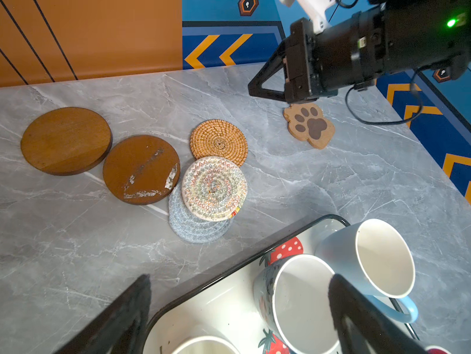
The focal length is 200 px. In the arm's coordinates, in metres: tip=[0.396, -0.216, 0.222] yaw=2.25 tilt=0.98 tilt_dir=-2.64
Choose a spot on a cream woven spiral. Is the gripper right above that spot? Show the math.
Cream woven spiral: at (214, 188)
Where the gripper would land: (202, 289)
Offset right in the image ~ 0.007 m
Offset up in the image ~ 0.134 m
Image right, in the arm's axes = (cos(yaw), sin(yaw)) = (cos(2.25), sin(2.25)) = (-0.628, 0.778)
Image up, in the arm's axes = (-sin(yaw), cos(yaw)) = (-0.778, -0.628)
Move = offset right * image right + offset up * image up = 0.007 * (-0.628, 0.778) + 0.134 * (-0.778, -0.628) = (-0.109, -0.079) m
New position = tip + move = (0.396, -0.216) + (-0.109, -0.079) = (0.287, -0.295) m
Length of the move = sqrt((-0.109)**2 + (-0.079)**2) = 0.135 m
Lined up (within 0.02 m)? 0.135 >= 0.02, so no
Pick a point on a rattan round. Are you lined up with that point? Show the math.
Rattan round: at (219, 142)
Where the gripper would land: (202, 289)
Offset right in the image ~ 0.013 m
Offset up in the image ~ 0.223 m
Image right, in the arm's axes = (cos(yaw), sin(yaw)) = (cos(2.25), sin(2.25)) = (-0.628, 0.778)
Image up, in the arm's axes = (-sin(yaw), cos(yaw)) = (-0.778, -0.628)
Move = offset right * image right + offset up * image up = 0.013 * (-0.628, 0.778) + 0.223 * (-0.778, -0.628) = (-0.182, -0.130) m
New position = tip + move = (0.396, -0.216) + (-0.182, -0.130) = (0.214, -0.346) m
Length of the move = sqrt((-0.182)**2 + (-0.130)**2) = 0.224 m
Lined up (within 0.02 m)? 0.224 >= 0.02, so no
